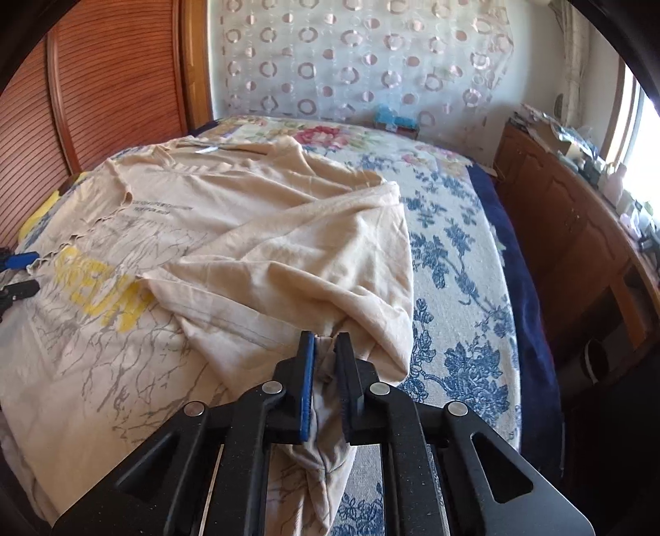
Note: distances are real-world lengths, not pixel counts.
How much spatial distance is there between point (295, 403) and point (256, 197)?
0.645 ft

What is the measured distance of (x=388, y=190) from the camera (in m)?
0.209

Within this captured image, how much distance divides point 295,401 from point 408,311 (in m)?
0.091

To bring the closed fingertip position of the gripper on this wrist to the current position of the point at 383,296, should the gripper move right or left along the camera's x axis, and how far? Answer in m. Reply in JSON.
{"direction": "right", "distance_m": 0.034}

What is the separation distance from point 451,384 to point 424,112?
197.5 cm

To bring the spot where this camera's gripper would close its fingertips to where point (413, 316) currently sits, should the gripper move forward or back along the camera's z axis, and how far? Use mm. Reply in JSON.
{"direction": "forward", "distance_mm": 25}

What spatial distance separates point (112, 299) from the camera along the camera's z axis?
0.141m

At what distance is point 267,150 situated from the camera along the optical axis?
285 mm

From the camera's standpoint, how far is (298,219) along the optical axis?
191 mm

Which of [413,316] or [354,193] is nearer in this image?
[413,316]

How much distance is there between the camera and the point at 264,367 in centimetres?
12.1

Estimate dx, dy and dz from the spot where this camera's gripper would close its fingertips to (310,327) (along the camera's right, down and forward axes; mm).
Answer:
(-8, -8, 4)

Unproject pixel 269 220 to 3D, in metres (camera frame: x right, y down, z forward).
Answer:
(-0.041, -0.041, 0.192)

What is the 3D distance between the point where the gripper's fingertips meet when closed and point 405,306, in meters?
0.052

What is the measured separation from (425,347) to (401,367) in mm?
31

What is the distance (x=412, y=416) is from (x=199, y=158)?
362 mm

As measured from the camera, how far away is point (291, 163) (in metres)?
0.261

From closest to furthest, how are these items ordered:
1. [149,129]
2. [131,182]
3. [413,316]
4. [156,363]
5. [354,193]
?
1. [156,363]
2. [413,316]
3. [354,193]
4. [131,182]
5. [149,129]

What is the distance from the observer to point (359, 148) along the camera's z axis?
0.981 meters

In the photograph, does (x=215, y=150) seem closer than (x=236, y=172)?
No

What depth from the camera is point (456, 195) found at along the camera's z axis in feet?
0.857

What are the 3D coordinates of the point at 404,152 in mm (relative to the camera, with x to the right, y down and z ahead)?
(369, -546, 1014)

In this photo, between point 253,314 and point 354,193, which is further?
point 354,193

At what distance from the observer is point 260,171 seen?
0.259 meters

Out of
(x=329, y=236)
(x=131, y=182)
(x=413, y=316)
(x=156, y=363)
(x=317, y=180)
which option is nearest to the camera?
(x=156, y=363)

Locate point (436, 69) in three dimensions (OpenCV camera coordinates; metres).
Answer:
(0.798, -1.442, 1.223)

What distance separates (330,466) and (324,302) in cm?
8.5
